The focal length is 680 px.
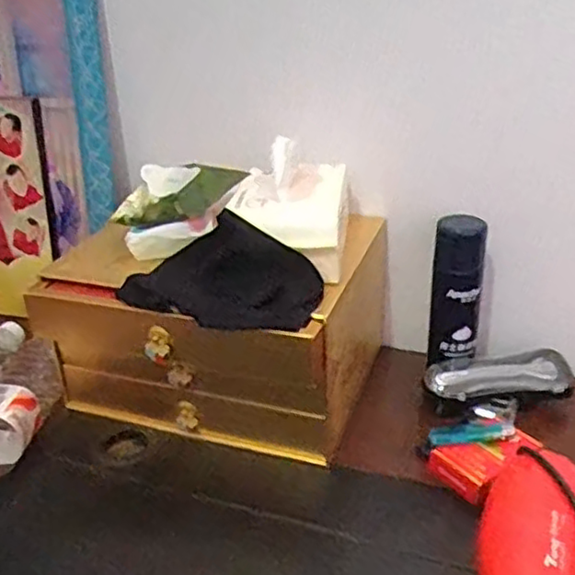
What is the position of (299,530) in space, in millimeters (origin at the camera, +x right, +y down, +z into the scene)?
(10, 207, 581)

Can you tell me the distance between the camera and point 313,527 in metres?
0.585

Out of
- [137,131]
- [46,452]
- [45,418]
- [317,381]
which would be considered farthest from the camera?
[137,131]

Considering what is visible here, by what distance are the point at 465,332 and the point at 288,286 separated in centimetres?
23.6

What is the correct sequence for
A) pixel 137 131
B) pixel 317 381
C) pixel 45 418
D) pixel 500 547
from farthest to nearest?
pixel 137 131 > pixel 45 418 > pixel 317 381 > pixel 500 547

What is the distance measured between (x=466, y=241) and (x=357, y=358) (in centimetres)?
16.3

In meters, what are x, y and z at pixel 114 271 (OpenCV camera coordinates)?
(-0.182, -0.016, 0.707)

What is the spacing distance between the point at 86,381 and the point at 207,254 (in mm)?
225

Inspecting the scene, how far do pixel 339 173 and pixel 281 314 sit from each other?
7.12 inches

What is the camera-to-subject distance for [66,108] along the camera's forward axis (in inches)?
32.82

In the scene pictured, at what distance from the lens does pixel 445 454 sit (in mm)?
632

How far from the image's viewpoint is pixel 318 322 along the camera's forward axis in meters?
0.579

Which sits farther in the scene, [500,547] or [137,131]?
[137,131]

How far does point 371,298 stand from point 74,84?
42.7cm

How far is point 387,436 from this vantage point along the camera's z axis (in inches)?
34.60

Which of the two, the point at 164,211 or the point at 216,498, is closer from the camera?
the point at 216,498

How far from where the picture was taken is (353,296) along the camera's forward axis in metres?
0.669

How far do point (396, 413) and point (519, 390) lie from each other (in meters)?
0.208

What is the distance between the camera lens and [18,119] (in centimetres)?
84.0

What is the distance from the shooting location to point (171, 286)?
0.629m

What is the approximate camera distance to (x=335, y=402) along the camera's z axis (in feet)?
2.107

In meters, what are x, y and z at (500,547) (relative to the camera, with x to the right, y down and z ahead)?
(0.150, 0.184, 0.486)
